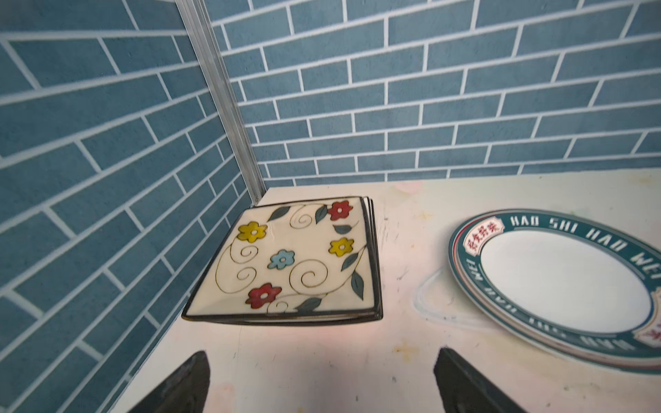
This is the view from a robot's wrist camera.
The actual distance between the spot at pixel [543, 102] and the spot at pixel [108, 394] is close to 734 millimetres.
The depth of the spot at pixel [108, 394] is 281 millimetres.
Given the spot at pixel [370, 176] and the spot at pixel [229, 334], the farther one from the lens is the spot at pixel [370, 176].
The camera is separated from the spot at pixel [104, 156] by 284 millimetres.
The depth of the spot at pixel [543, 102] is 377 millimetres.
